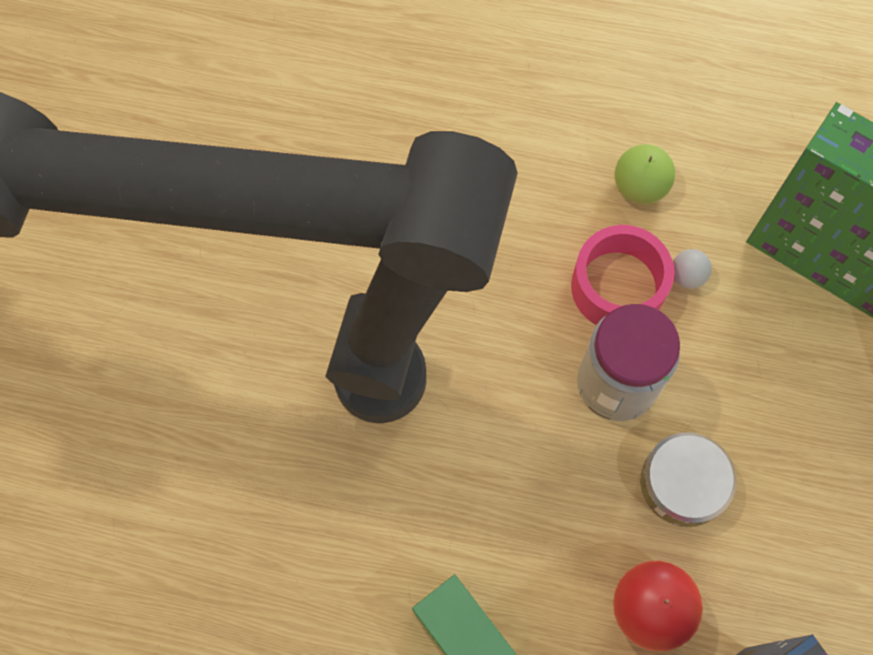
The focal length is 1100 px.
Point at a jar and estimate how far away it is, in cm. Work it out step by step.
Pixel: (628, 362)
Edges: (589, 343), (666, 381)
Size in the image = sqrt((666 - 589)^2 + (381 - 343)^2) = 86 px
Real size ≈ 7.6 cm
Distance from the camera = focal length * real size / size in the image = 1100 * 7.6 / 86 = 97.2 cm
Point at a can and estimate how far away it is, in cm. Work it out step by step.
Pixel: (687, 479)
Edges: (654, 513), (721, 447)
Size in the image = sqrt((721 - 654)^2 + (513 - 447)^2) = 94 px
Real size ≈ 8.8 cm
Distance from the camera = focal length * real size / size in the image = 1100 * 8.8 / 94 = 103.0 cm
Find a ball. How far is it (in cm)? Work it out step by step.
Pixel: (692, 268)
Edges: (692, 249), (692, 288)
Size in the image = 288 - 249 = 39 px
Real size ≈ 3.9 cm
Distance from the camera = focal length * real size / size in the image = 1100 * 3.9 / 39 = 110.0 cm
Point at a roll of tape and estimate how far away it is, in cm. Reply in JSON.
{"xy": [624, 244], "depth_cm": 110.9}
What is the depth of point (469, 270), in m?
0.657
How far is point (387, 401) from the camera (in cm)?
104.5
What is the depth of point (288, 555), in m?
1.033
